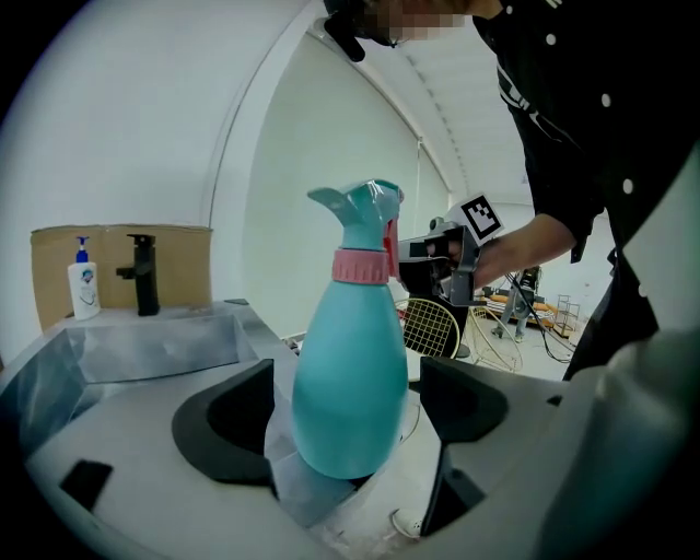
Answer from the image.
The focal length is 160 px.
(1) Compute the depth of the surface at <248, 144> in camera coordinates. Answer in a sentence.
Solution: It's roughly 15.3 inches from the lens.
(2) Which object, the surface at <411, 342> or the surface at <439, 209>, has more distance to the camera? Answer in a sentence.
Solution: That's the surface at <439, 209>.
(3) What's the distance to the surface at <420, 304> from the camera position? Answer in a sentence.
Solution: It's about 42.0 inches away.
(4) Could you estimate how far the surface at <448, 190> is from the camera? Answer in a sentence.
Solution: It's about 112.9 inches away.
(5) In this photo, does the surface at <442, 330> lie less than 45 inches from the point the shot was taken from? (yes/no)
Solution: Yes.
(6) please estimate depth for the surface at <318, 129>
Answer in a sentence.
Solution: It's roughly 29.3 inches from the lens.
